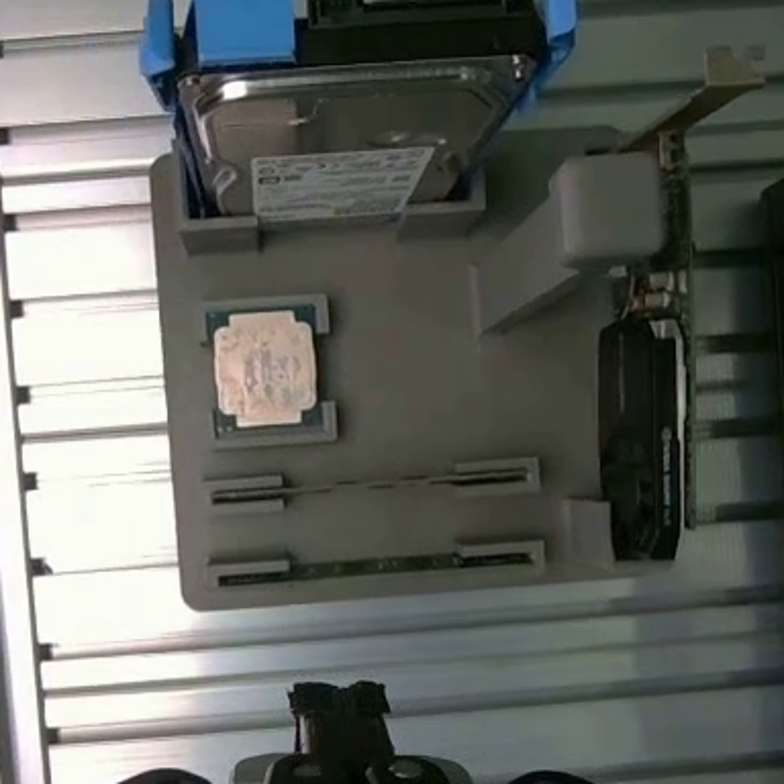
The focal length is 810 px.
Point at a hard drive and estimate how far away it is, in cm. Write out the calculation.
Location: (360, 109)
Endpoints: (170, 108), (535, 93)
Size in pixels = √((535 − 170)² + (108 − 93)²) = 365 px
Physical size ≈ 10.9 cm
Distance = focal length × physical size ÷ size in pixels = 810 × 10.9 ÷ 365 = 24.2 cm
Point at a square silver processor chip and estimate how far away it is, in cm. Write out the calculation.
Location: (264, 360)
Endpoints: (262, 313), (268, 425)
Size in pixels = √((268 − 262)² + (425 − 313)²) = 112 px
Physical size ≈ 4.9 cm
Distance = focal length × physical size ÷ size in pixels = 810 × 4.9 ÷ 112 = 35.4 cm
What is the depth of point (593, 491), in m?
0.362
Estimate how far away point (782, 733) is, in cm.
37.4
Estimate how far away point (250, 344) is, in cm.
34.9
